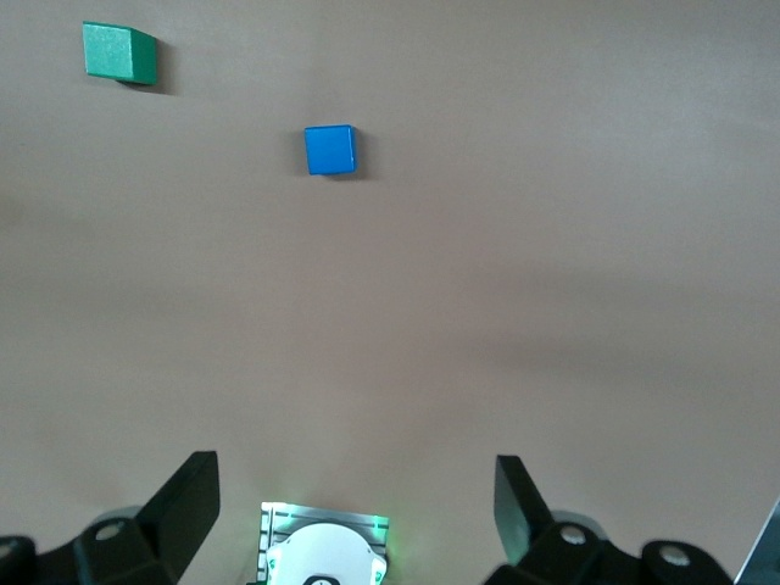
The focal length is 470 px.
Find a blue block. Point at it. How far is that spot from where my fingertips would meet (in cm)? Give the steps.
Where the fingertips would meet: pixel (362, 466), depth ≈ 16.4 cm
Blue block: pixel (332, 152), depth ≈ 50.9 cm
Forward = object depth - fingertip depth = 50.9 - 16.4 = 34.5 cm
Right of the fingertips ≈ -5.5 cm
Down from the fingertips ≈ -21.3 cm
Distance = √(forward² + right² + down²) = √(34.5² + (-5.5)² + (-21.3)²) = 40.9 cm
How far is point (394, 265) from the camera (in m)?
0.59
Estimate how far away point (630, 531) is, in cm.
72.4
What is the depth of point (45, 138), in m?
0.55
